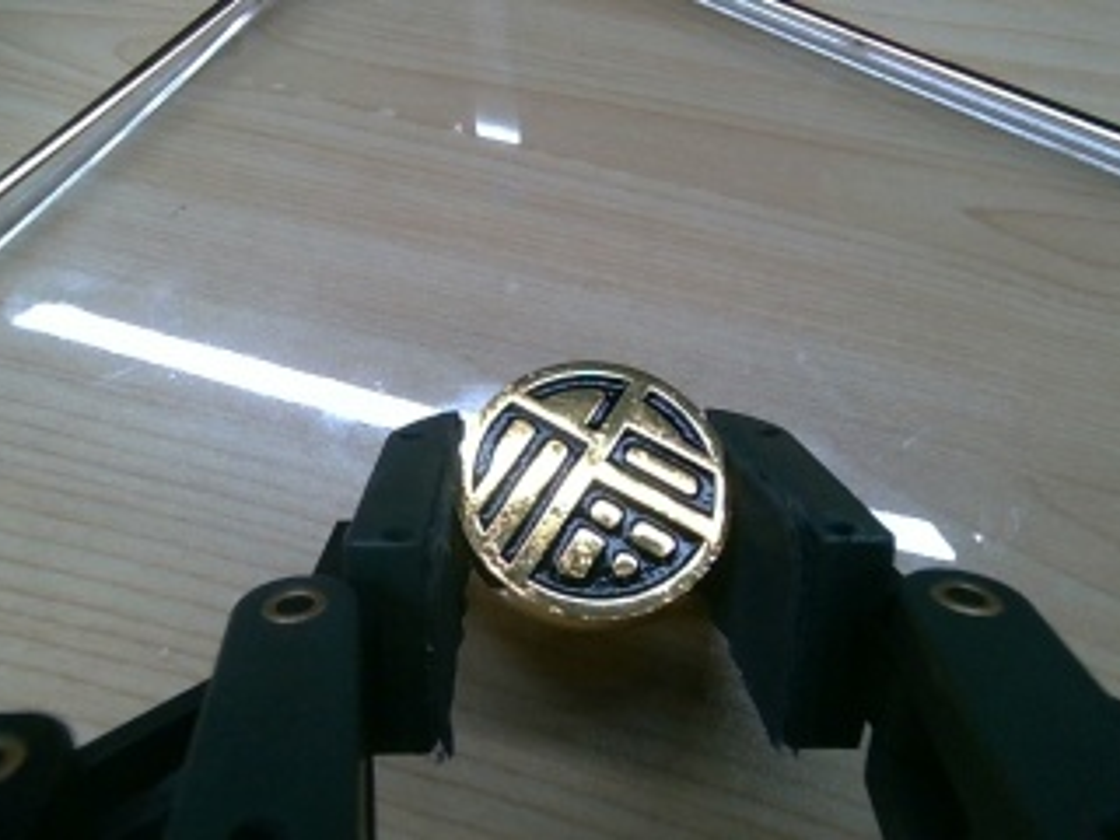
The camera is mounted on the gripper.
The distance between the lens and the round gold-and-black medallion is 0.086 metres.
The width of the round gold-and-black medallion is 0.029 metres.
